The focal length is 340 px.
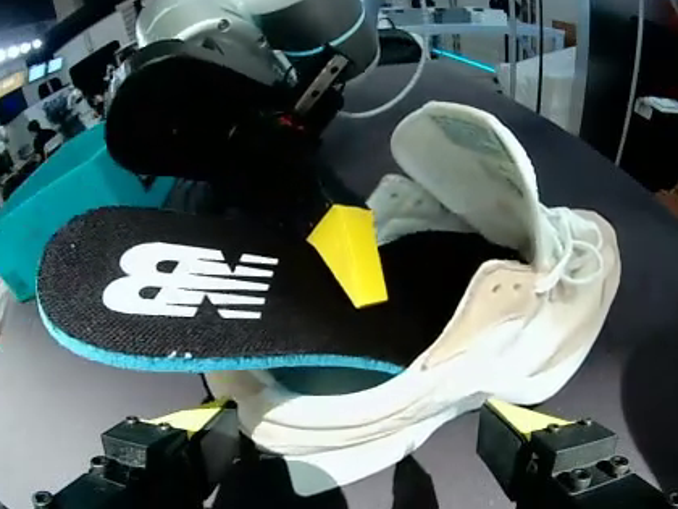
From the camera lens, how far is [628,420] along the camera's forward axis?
14.1cm

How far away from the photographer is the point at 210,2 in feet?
0.633

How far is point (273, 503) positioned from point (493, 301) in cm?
16.7

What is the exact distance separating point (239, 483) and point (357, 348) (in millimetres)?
146

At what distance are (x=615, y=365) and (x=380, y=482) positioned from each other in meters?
0.181

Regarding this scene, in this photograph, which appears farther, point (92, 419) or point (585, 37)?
point (585, 37)

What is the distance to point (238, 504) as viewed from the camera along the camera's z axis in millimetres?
161

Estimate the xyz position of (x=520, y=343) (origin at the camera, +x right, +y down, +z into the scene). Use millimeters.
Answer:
(88, 42, 145)

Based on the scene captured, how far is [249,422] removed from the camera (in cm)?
12.4

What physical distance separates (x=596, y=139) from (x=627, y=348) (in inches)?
78.27

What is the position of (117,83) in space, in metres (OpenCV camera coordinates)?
(-0.101, -0.078, 0.116)

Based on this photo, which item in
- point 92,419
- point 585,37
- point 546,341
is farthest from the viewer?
point 585,37

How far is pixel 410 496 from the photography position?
0.497 feet

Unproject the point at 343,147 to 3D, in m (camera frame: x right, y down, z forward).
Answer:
(0.005, -0.156, 0.484)

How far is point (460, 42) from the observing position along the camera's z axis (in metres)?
3.909

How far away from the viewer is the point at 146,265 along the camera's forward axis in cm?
8.3

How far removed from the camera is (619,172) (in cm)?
34.0

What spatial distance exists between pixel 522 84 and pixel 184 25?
6.626ft

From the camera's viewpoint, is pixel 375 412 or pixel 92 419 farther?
pixel 92 419

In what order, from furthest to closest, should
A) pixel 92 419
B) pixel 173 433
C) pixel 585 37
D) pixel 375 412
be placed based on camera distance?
pixel 585 37, pixel 92 419, pixel 375 412, pixel 173 433

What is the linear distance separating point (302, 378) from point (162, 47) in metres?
0.158

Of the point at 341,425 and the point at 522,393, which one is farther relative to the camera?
the point at 522,393

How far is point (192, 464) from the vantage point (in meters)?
0.069
